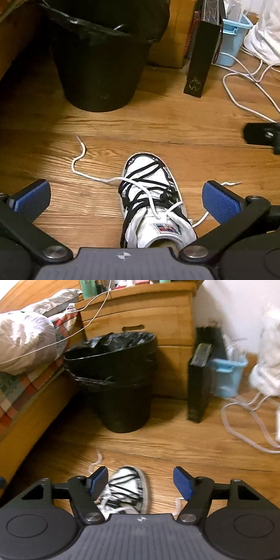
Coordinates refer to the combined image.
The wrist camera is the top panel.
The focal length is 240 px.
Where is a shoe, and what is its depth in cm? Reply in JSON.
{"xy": [148, 203], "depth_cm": 33.0}
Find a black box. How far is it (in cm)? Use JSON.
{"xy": [203, 36], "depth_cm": 54.3}
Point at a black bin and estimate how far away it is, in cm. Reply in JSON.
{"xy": [97, 43], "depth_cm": 40.2}
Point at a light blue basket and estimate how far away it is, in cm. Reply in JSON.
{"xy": [236, 36], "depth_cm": 71.6}
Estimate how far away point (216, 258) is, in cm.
5.8
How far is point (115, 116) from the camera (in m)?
0.585
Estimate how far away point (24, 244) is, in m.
0.061
